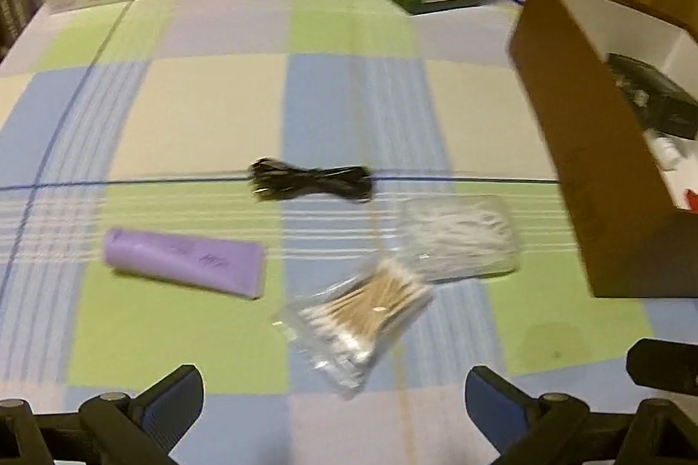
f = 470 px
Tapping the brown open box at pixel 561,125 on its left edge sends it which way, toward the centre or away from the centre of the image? Away from the centre
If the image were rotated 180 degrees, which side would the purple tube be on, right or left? Right
